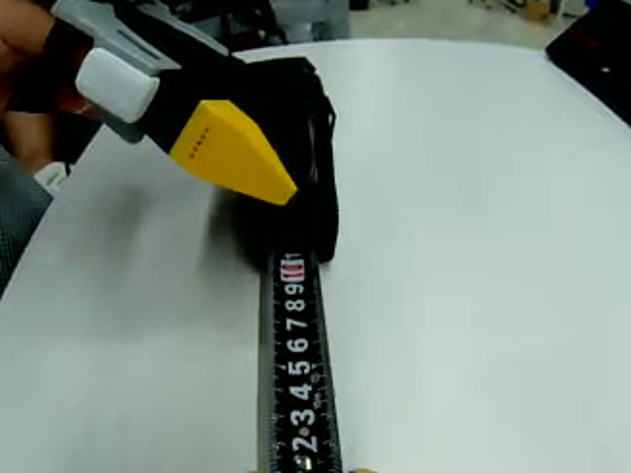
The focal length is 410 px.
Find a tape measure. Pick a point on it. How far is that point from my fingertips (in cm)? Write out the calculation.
Where the fingertips would meet: pixel (320, 456), depth ~ 12.5 cm
Tape measure: pixel (306, 454), depth ~ 11.6 cm
Forward = object depth - fingertip depth = 11.6 - 12.5 = -0.9 cm
Right of the fingertips ~ -0.5 cm
Down from the fingertips ~ -0.5 cm
Total distance = sqrt(forward**2 + right**2 + down**2) = sqrt((-0.9)**2 + (-0.5)**2 + (-0.5)**2) = 1.1 cm
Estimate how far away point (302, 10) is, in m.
0.83
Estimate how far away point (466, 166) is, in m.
0.25
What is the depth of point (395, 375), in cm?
16.1
